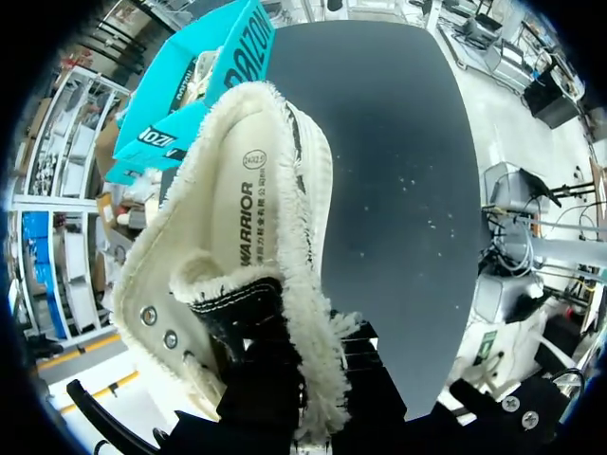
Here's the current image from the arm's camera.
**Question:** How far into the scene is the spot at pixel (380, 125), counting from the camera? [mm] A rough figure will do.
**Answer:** 283 millimetres.

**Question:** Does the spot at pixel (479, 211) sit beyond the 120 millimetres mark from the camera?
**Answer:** Yes.

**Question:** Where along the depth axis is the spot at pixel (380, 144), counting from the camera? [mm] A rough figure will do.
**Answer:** 284 millimetres.

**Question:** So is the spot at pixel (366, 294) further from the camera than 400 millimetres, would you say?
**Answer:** No.

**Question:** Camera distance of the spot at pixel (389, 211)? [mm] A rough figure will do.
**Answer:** 283 millimetres.

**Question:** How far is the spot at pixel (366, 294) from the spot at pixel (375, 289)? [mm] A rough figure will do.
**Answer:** 15 millimetres.

